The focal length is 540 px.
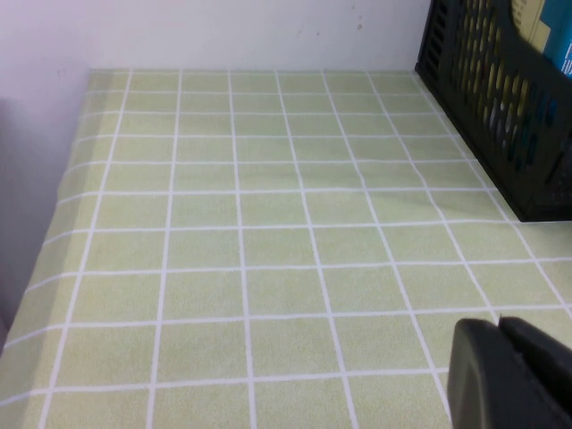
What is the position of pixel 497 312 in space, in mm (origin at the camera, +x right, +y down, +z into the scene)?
(127, 56, 333)

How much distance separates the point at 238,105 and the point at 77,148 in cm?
15.3

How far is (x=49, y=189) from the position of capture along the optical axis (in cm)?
64.6

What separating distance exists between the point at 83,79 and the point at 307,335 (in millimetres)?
401

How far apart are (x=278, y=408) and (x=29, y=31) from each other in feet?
1.48

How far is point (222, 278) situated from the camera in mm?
338

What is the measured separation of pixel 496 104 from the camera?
44.6cm

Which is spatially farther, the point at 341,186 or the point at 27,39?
the point at 27,39

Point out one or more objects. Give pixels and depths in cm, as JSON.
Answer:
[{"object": "holder", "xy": [500, 99], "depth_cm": 44.0}]

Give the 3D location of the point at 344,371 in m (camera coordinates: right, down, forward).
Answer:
(0.031, 0.081, 0.291)

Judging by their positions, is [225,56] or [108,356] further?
[225,56]

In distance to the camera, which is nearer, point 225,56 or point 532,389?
point 532,389

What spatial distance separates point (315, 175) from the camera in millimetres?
435

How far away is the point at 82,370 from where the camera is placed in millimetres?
281

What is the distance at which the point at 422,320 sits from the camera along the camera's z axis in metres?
0.32

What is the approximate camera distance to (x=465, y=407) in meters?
0.10

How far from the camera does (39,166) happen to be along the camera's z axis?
0.62 metres

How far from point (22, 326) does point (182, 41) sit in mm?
353
